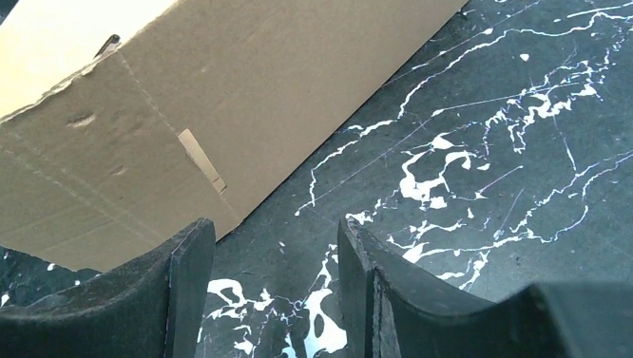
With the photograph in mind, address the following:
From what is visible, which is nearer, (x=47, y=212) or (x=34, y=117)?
(x=34, y=117)

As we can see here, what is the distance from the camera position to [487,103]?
0.23 meters

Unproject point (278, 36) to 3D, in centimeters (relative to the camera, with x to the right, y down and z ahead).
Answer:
(-1.4, -5.0, 14.4)

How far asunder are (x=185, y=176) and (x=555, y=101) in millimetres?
192

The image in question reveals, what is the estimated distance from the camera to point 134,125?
0.12m

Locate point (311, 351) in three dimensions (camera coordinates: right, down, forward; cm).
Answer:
(-0.3, 7.7, 18.2)

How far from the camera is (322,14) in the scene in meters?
0.15

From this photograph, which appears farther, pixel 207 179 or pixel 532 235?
pixel 532 235

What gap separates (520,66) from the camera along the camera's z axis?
0.23 meters

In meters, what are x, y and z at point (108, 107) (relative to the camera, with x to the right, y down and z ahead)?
(-0.057, -0.020, 0.110)

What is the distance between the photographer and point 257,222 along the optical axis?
0.21 m

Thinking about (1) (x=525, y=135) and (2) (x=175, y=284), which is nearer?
(2) (x=175, y=284)

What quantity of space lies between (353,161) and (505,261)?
0.09m

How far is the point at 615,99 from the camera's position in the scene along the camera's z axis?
0.22 meters

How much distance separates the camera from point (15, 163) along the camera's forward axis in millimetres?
103

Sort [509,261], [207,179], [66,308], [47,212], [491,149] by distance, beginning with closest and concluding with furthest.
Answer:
1. [66,308]
2. [47,212]
3. [207,179]
4. [509,261]
5. [491,149]

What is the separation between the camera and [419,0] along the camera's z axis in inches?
8.16

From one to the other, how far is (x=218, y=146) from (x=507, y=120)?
15.3cm

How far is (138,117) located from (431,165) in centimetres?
14.7

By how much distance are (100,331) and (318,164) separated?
17.0cm

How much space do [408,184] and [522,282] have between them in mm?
67

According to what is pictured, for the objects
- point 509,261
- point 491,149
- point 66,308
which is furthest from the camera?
point 491,149

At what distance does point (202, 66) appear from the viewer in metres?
0.13
